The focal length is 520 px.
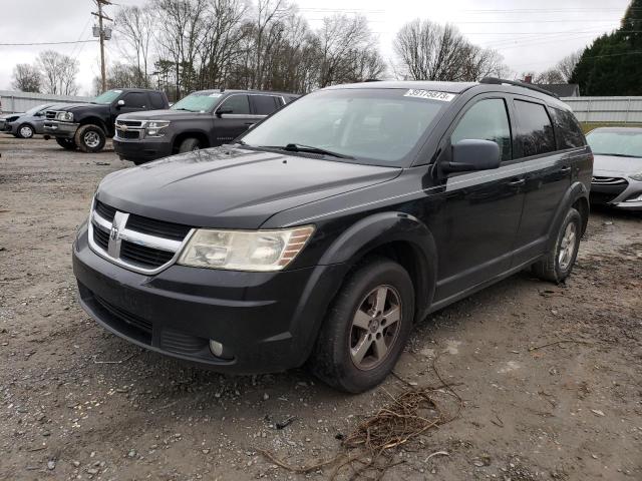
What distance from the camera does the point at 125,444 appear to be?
2418 mm

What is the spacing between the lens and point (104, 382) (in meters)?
2.90

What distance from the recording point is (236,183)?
8.80 ft

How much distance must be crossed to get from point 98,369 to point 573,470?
8.42ft

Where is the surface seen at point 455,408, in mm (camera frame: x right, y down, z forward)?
(738, 919, 2836)

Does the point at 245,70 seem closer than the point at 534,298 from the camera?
No

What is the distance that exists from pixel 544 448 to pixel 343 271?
4.32ft

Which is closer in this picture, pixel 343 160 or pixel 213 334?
pixel 213 334

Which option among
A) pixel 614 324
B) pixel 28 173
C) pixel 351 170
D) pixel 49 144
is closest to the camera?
pixel 351 170

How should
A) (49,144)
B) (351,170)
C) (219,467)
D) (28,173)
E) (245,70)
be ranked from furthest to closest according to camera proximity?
(245,70) > (49,144) > (28,173) > (351,170) > (219,467)

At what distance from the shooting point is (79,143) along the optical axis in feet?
48.7

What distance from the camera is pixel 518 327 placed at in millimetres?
3990

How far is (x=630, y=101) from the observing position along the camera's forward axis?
35.6 m

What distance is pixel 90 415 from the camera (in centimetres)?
261

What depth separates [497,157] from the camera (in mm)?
3100

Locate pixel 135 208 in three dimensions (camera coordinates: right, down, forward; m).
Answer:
(-0.92, -0.16, 2.56)

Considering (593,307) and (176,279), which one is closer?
(176,279)

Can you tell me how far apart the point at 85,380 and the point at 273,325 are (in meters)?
1.30

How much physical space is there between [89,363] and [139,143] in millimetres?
7720

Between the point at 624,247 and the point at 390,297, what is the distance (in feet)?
17.1

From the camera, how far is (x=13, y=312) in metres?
3.75

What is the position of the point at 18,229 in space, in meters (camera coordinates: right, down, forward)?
(-3.51, -0.12, 6.01)

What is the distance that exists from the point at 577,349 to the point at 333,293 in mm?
2135
